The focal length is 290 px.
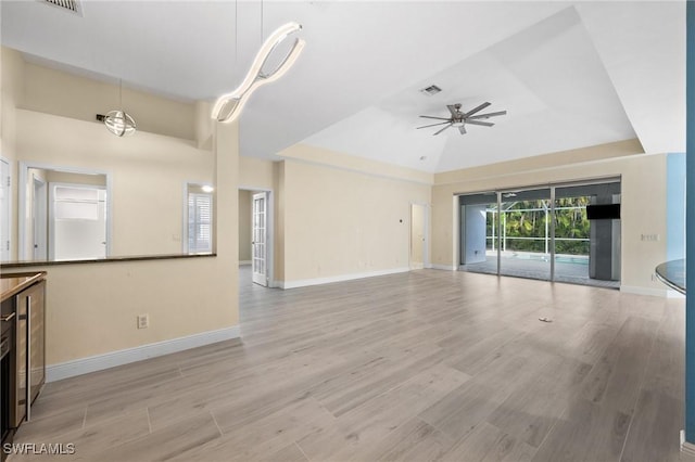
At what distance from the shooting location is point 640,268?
219 inches

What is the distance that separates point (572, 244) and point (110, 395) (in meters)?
8.70

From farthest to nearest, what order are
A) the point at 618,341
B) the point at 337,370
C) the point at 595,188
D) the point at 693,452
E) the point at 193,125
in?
the point at 595,188, the point at 193,125, the point at 618,341, the point at 337,370, the point at 693,452

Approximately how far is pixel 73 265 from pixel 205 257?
1066mm

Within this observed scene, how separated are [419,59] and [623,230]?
6.09 metres

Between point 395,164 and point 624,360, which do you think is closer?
point 624,360

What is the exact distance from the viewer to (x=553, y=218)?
271 inches

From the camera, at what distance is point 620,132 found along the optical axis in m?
5.43

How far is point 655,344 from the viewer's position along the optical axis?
312cm

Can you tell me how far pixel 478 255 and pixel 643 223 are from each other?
15.3 ft

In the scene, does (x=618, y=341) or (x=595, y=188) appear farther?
(x=595, y=188)

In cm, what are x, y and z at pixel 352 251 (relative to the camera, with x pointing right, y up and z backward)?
(12, -51, -718)

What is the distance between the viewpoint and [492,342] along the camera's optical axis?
3145 millimetres

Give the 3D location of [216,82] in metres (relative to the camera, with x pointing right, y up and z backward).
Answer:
(-1.38, 1.57, -3.02)

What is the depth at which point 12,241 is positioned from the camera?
3199 millimetres

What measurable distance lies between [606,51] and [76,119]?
584 cm

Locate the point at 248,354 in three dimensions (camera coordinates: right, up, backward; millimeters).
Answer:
(-1000, -1241, -2871)

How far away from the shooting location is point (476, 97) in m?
5.01

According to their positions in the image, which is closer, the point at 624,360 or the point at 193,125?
the point at 624,360

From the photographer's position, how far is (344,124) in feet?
18.9

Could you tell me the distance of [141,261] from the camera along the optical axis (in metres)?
2.80

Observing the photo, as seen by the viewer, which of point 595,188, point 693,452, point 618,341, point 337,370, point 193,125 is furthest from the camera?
point 595,188

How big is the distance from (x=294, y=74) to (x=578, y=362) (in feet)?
12.7
